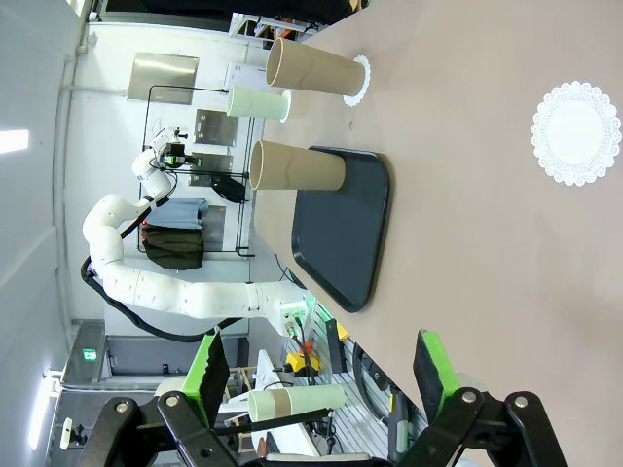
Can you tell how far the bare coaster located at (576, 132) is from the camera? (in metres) 0.24
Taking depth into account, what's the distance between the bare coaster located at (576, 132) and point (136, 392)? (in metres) 4.50
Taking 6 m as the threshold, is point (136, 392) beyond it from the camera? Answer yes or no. No.
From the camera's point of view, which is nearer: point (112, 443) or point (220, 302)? point (112, 443)
